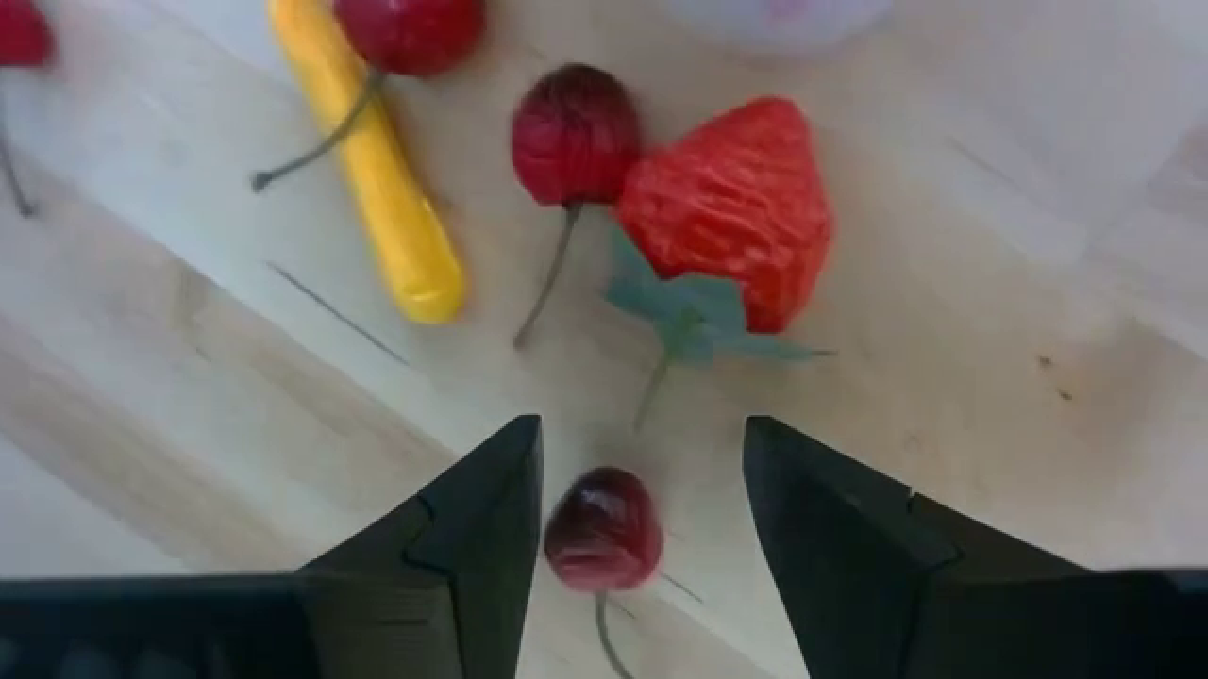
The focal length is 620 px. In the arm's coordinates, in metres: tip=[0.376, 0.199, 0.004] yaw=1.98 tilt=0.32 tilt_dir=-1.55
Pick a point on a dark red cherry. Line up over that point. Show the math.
Dark red cherry: pixel (601, 534)
Spot straight below the gripper: (668, 426)
Error right in the picture ≈ -0.008 m
Error up in the picture ≈ -0.016 m
Picture right, in the arm's axes = (cos(yaw), sin(yaw)) = (cos(1.98), sin(1.98)) = (-0.398, 0.917)
Picture up, in the arm's axes = (-sin(yaw), cos(yaw)) = (-0.917, -0.398)
Move = error right × picture right + error up × picture up = -0.008 × (-0.398, 0.917) + (-0.016) × (-0.917, -0.398) = (0.018, -0.001) m
Target = tip + move = (0.376, 0.199) + (0.018, -0.001) = (0.394, 0.198) m
Length of the move = √(0.018² + (-0.001)²) = 0.018 m
Lined up before moving (within 0.02 m)? 0.018 < 0.02, so yes
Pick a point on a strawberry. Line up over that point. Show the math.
Strawberry: pixel (735, 189)
Spot straight below the gripper: (668, 426)
Error right in the picture ≈ 0.012 m
Error up in the picture ≈ 0.043 m
Picture right, in the arm's axes = (cos(yaw), sin(yaw)) = (cos(1.98), sin(1.98)) = (-0.398, 0.917)
Picture up, in the arm's axes = (-sin(yaw), cos(yaw)) = (-0.917, -0.398)
Move = error right × picture right + error up × picture up = 0.012 × (-0.398, 0.917) + 0.043 × (-0.917, -0.398) = (-0.044, -0.006) m
Target = tip + move = (0.376, 0.199) + (-0.044, -0.006) = (0.332, 0.193) m
Length of the move = √((-0.044)² + (-0.006)²) = 0.044 m
Lined up before moving (within 0.02 m)? 0.044 ≥ 0.02, so no
